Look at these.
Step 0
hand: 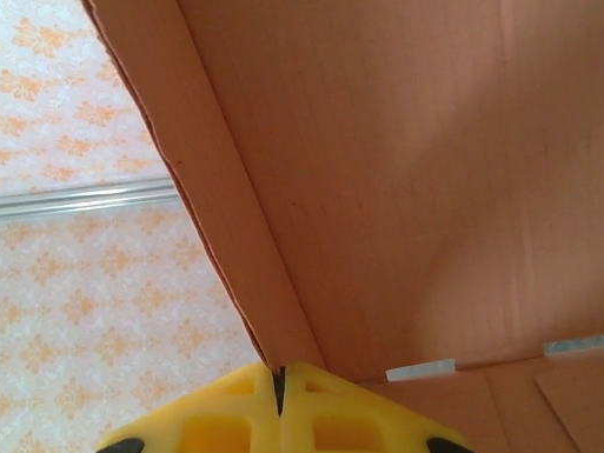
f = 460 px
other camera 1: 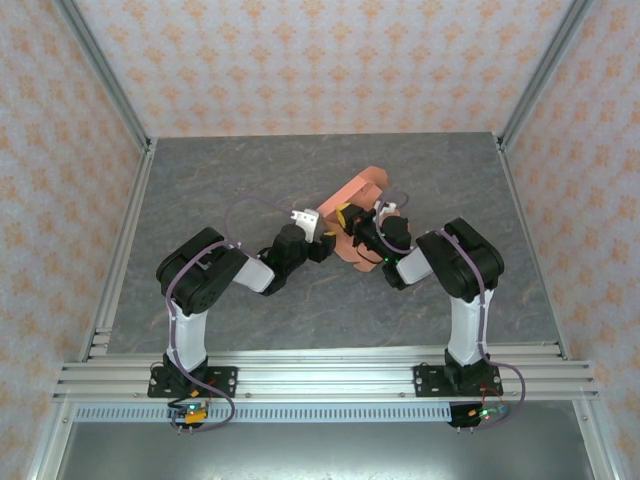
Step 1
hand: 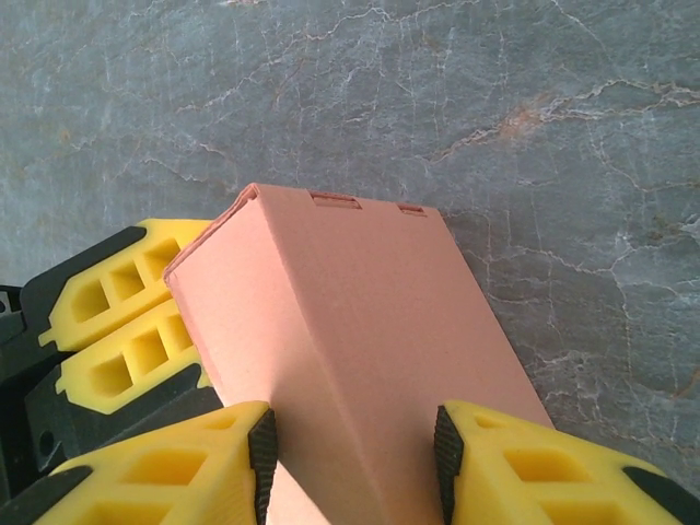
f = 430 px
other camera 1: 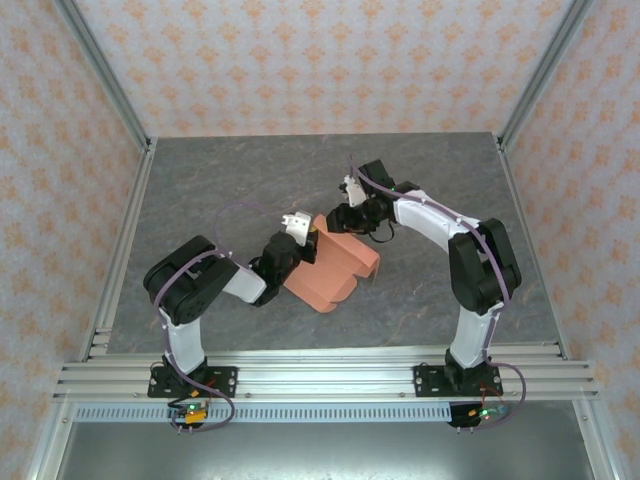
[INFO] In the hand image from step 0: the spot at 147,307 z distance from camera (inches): 29.5
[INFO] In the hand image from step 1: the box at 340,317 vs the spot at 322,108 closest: box at 340,317
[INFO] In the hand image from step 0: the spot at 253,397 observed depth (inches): 3.0
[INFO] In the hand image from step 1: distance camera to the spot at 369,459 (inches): 3.2
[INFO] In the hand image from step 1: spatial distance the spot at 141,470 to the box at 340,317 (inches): 1.7
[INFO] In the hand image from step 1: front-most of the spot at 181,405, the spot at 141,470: spot at 141,470
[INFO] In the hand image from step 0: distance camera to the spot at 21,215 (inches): 31.5
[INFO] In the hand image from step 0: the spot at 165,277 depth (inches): 30.1
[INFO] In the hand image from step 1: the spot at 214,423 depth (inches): 3.1
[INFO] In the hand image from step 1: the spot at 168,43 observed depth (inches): 10.6
